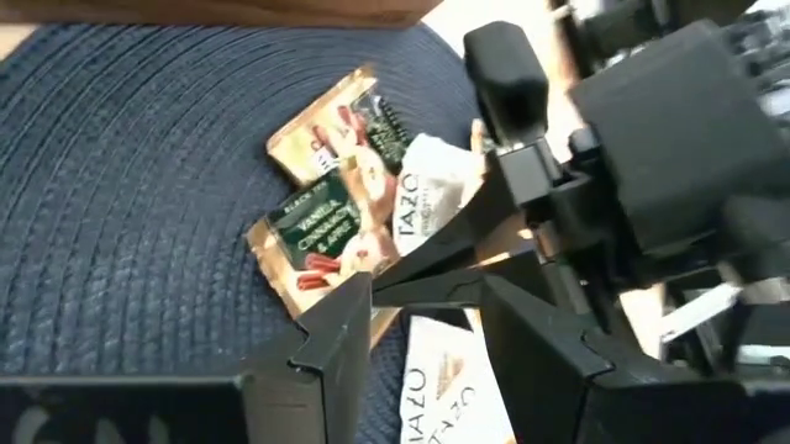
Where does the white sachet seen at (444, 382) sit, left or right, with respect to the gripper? Looks like right.
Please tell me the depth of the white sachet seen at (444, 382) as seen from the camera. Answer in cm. The depth is 19.7 cm.
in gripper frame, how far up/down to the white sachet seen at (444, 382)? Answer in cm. It's 8.5 cm down in the gripper's frame.
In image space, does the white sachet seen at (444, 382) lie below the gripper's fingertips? Yes.
